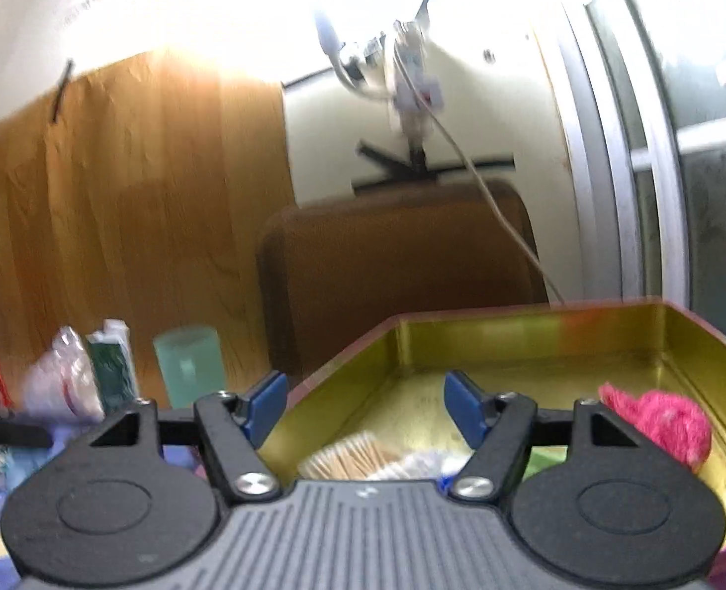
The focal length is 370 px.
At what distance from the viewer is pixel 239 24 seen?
16.88 inches

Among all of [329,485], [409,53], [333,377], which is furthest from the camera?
[409,53]

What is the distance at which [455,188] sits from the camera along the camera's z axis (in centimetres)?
45.7

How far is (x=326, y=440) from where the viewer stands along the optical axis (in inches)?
10.31

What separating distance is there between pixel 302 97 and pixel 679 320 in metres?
0.52

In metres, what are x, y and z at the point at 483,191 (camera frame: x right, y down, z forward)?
(0.157, -0.134, 0.453)

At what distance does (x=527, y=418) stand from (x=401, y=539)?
1.86 inches

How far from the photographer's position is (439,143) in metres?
0.47

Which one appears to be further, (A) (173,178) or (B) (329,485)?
(A) (173,178)

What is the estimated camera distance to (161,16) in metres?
0.41

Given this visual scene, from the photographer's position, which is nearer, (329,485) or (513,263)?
(329,485)

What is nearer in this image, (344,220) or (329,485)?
(329,485)

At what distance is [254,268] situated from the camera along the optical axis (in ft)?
1.58

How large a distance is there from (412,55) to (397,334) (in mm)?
357

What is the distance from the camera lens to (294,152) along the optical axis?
18.22 inches

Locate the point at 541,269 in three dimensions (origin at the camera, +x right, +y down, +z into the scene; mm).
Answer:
(254, -35, 485)

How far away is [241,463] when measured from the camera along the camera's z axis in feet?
0.21

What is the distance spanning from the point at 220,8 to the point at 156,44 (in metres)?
0.12

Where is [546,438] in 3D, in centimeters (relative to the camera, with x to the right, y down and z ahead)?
(4.6, 3.6, 7.9)

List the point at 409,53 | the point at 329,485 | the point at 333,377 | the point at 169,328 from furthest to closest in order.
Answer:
the point at 169,328
the point at 409,53
the point at 333,377
the point at 329,485

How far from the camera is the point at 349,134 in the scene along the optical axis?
463 mm

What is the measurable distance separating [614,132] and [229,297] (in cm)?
59.9

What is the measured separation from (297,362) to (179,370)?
0.15m
